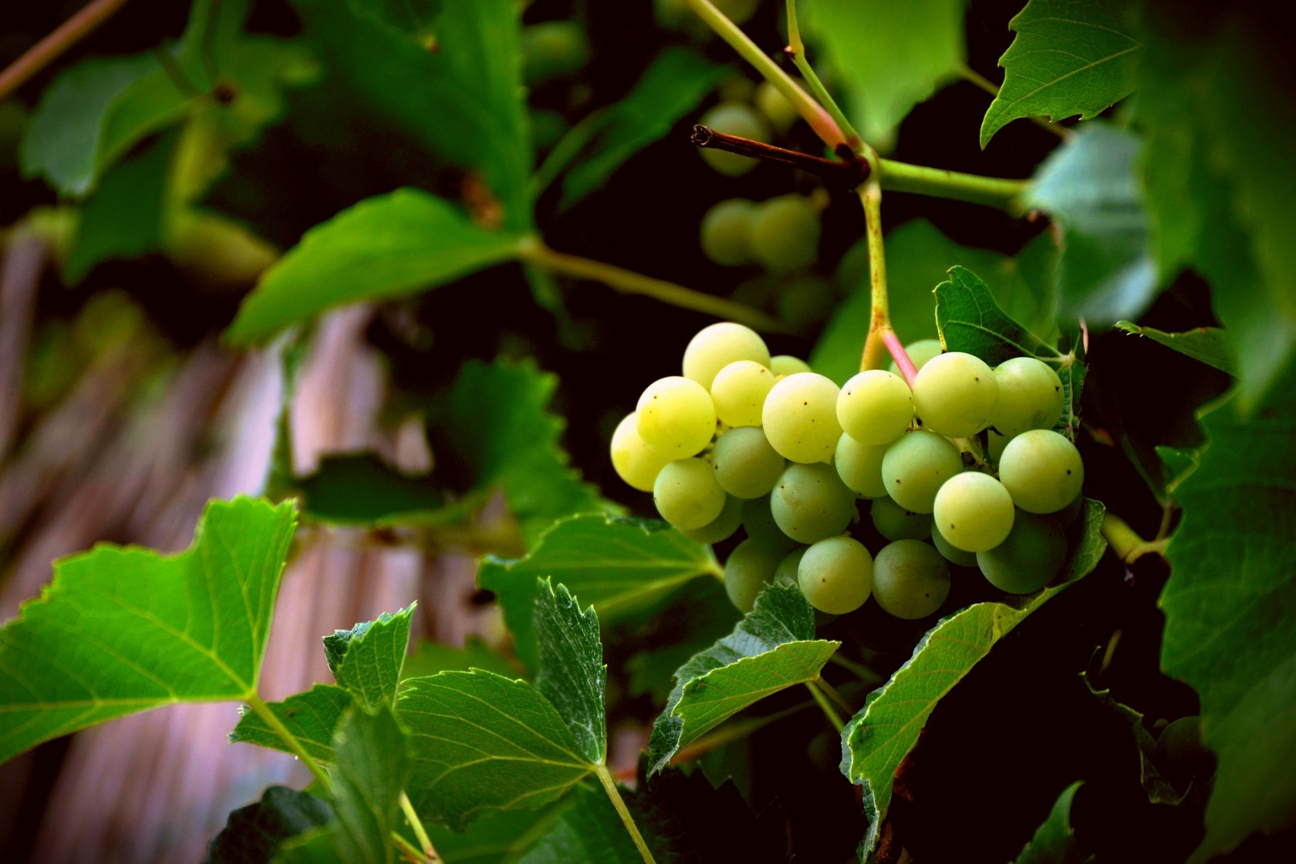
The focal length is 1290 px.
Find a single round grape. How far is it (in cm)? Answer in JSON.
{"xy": [801, 416], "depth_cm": 20.7}
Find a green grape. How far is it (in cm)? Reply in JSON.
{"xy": [1041, 470], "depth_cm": 19.3}
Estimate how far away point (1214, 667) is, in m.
0.175
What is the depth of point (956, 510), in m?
0.191
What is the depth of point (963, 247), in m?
0.303
